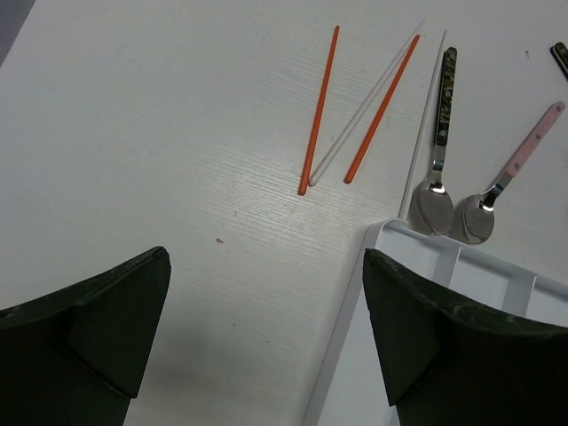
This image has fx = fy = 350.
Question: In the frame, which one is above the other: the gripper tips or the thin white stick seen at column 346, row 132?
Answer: The thin white stick seen at column 346, row 132.

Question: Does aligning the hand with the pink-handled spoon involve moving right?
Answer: Yes.

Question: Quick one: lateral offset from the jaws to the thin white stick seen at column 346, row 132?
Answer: Right: 7.5cm.

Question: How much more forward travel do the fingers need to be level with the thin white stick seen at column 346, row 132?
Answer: 21.2cm.

